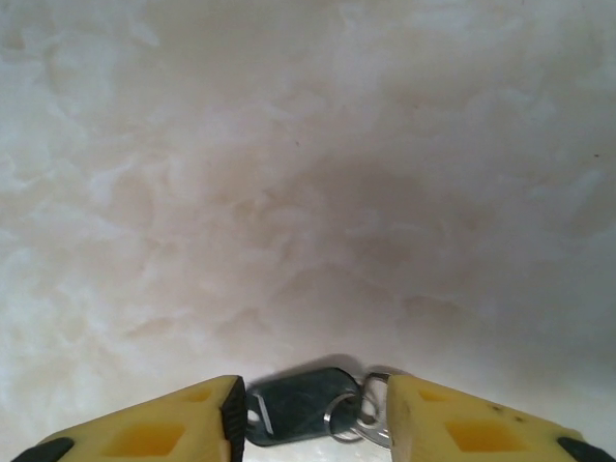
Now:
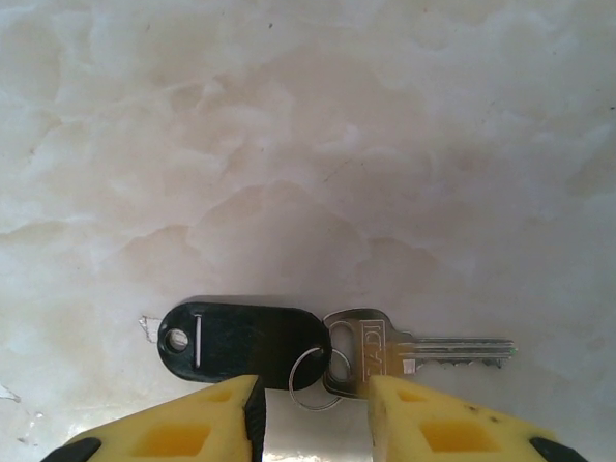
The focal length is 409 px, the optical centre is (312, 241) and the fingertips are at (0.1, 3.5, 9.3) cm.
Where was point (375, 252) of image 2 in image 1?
[408, 310]
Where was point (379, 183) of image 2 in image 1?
[403, 253]
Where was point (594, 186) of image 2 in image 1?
[593, 225]
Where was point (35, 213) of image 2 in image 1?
[150, 313]
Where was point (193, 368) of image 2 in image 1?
[268, 437]
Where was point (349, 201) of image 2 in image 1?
[380, 271]
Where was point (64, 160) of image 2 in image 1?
[165, 270]
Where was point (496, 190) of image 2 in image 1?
[503, 242]
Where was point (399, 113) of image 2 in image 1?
[409, 194]
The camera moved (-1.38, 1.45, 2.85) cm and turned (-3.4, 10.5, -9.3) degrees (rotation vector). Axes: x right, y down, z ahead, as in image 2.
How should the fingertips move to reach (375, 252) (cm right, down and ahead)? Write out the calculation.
Match in image 1: (408, 310)
Lens distortion: small
With the camera's turn undone = (408, 310) rotated by (3.4, -10.5, 9.3) degrees = (321, 292)
Disparity in x = 321 - 375 = -54 px
Pixels from centre = 321 - 312 = 9 px
Depth = (focal length × move right - pixels from centre × move ahead) / disparity = (409 × (-1.38) - 9 × 2.85) / (-54) = (-564.42 - 25.65) / (-54) = -590.07 / (-54) = 10.9 cm
Right of the camera = (x - centre x) × depth / focal length = (375 - 312) × 10.9 / 409 = 1.7 cm
Down from the camera = (y - centre y) × depth / focal length = (252 - 241) × 10.9 / 409 = 0.3 cm
From the fingertips = (right, down, depth) - fingertips = (1.7, 0.3, 10.9) - (0.1, 3.5, 9.3) = (1.6, -3.2, 1.6) cm
Is that point where the fingertips would close? no
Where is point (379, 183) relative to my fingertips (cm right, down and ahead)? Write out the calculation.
Match in image 1: (403, 253)
Lens distortion: small
With the camera's turn undone = (403, 253) rotated by (3.4, -10.5, 9.3) degrees = (326, 237)
Disparity in y = 237 - 183 = 54 px
Pixels from centre = 237 - 241 = -4 px
Depth = (focal length × move down - pixels from centre × move ahead) / disparity = (409 × 1.45 - (-4) × 2.85) / 54 = (593.05 - (-11.4)) / 54 = 604.45 / 54 = 11.2 cm
Right of the camera = (x - centre x) × depth / focal length = (379 - 312) × 11.2 / 409 = 1.8 cm
Down from the camera = (y - centre y) × depth / focal length = (183 - 241) × 11.2 / 409 = -1.6 cm
From the fingertips = (right, down, depth) - fingertips = (1.8, -1.6, 11.2) - (0.1, 3.5, 9.3) = (1.7, -5.1, 1.9) cm
Is that point where the fingertips would close? no
